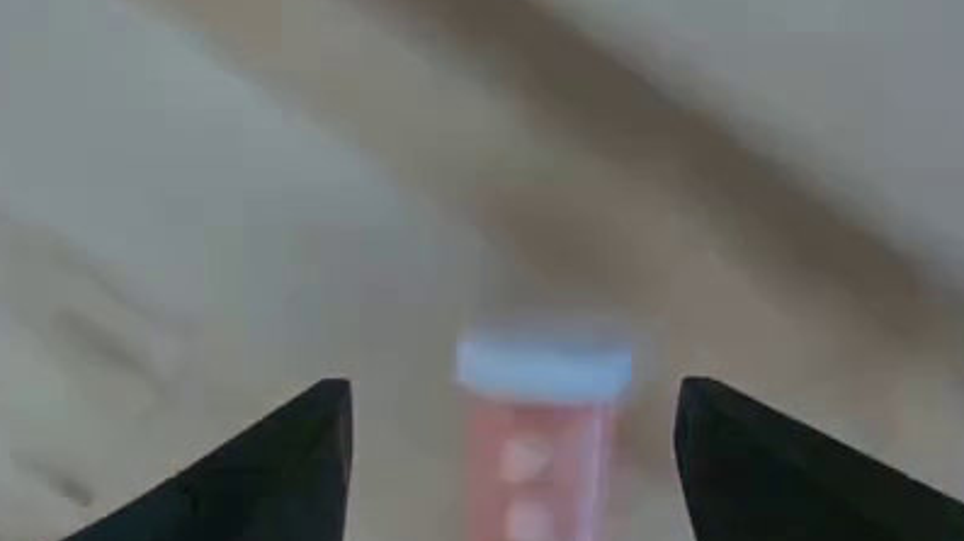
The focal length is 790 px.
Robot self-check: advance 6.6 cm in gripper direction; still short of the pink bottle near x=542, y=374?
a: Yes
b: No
b
